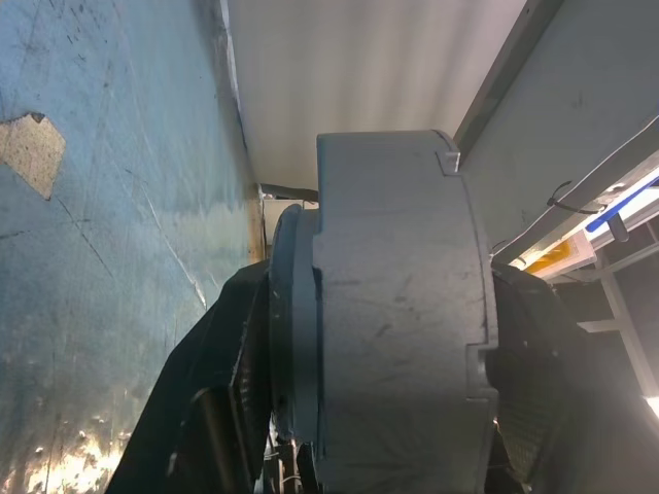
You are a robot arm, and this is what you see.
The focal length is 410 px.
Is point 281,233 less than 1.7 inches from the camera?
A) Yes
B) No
B) No
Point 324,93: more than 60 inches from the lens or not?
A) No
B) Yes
A) No
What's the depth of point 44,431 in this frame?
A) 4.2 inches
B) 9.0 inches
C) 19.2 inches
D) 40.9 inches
A) 4.2 inches
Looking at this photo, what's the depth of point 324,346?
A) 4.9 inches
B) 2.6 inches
B) 2.6 inches
